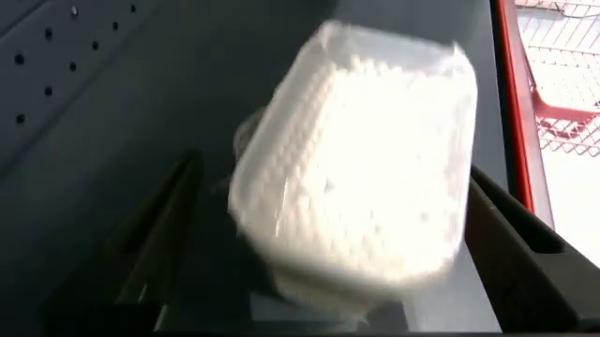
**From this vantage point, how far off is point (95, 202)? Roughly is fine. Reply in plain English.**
Estimated at 18 centimetres.

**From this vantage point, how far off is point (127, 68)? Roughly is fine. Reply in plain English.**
Estimated at 25 centimetres.

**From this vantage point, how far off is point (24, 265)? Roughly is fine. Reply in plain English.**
Estimated at 16 centimetres.

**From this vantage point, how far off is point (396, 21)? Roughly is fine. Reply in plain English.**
Estimated at 26 centimetres.

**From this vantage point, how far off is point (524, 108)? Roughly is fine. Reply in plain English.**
Estimated at 21 centimetres.

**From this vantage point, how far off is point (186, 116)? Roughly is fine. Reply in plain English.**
Estimated at 22 centimetres.

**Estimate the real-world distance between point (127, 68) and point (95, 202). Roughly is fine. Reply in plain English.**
Close to 12 centimetres.

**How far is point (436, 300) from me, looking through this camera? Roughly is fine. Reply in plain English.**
I'd say 14 centimetres.

